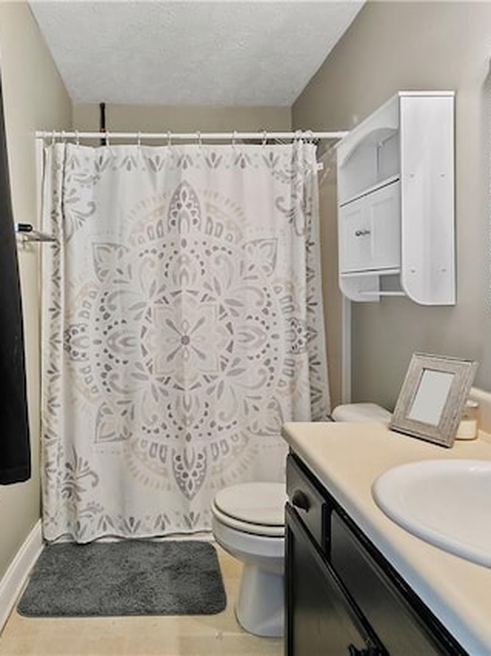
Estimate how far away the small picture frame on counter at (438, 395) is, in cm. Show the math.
Endpoints: (447, 356), (420, 440)
Physical size ≈ 22.1 cm
Size in the image = sqrt((447 - 420)^2 + (440 - 356)^2) = 88 px
Focal length ≈ 500 px
Depth = focal length * physical size / size in the image = 500 * 22.1 / 88 = 125.6 cm
